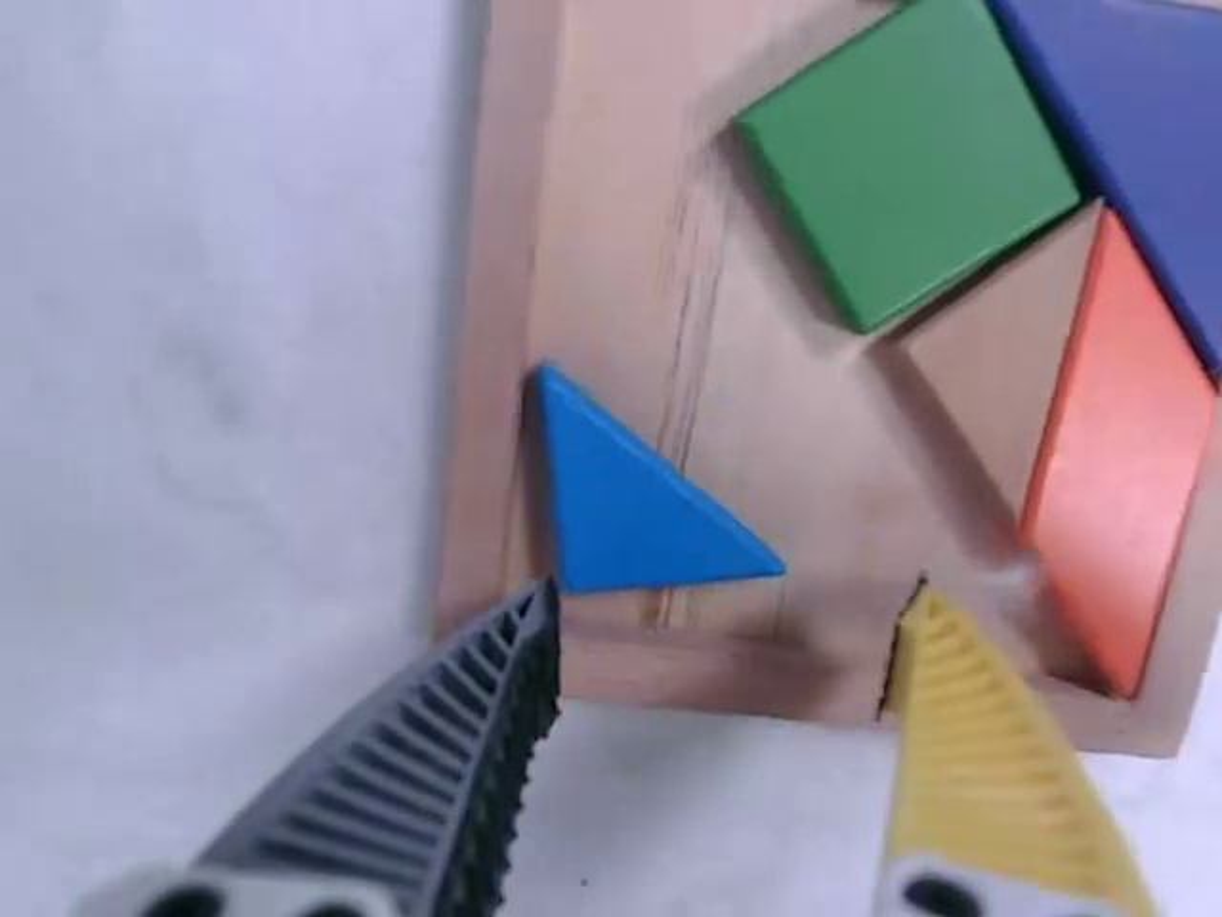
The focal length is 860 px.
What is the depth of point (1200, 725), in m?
0.147
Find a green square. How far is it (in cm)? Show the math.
Location: (907, 161)
Opposite edges: (840, 47), (981, 267)
Span in the image = sqrt((981 - 840)^2 + (267 - 47)^2) = 261 px
Actual span ≈ 3.5 cm
Depth = focal length * actual span / span in the image = 860 * 3.5 / 261 = 11.5 cm
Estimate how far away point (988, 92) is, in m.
0.114
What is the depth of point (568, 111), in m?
0.121
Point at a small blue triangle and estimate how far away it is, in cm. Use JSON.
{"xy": [631, 505], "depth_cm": 12.5}
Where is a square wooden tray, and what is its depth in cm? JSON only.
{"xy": [575, 230], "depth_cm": 12.4}
